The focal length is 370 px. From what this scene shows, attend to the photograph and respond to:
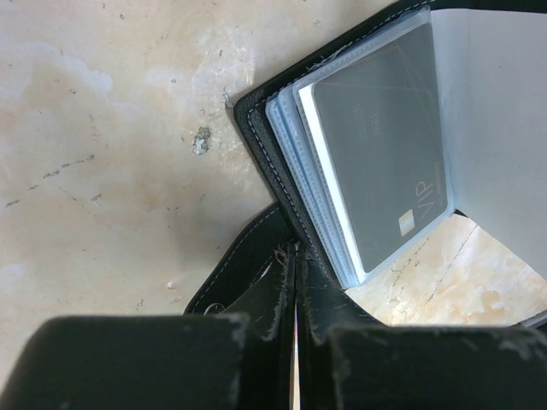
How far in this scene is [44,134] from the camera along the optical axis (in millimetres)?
99

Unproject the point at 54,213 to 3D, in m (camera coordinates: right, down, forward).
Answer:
(-0.062, 0.002, 0.108)

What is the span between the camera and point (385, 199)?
144mm

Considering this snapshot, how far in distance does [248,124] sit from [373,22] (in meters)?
0.06

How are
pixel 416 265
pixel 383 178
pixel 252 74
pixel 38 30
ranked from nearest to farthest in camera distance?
pixel 38 30 < pixel 252 74 < pixel 383 178 < pixel 416 265

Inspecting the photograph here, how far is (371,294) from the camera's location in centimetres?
19.0

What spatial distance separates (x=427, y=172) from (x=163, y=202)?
0.10m

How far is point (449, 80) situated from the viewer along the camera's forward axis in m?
0.13

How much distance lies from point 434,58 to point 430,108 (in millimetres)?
18

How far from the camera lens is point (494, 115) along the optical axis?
123 mm

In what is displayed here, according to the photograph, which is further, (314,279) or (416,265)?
(416,265)

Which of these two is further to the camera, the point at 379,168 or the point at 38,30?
the point at 379,168

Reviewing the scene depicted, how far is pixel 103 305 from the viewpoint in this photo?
4.93 inches

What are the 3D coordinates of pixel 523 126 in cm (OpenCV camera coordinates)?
(8.1, -2.5, 11.4)

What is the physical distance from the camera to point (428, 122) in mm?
140

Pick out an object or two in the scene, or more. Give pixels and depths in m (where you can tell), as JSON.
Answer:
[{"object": "card", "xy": [380, 163], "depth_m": 0.136}, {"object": "clear sleeve", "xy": [526, 128]}]

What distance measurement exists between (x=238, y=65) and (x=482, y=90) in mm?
84

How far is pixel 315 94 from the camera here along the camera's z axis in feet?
0.38
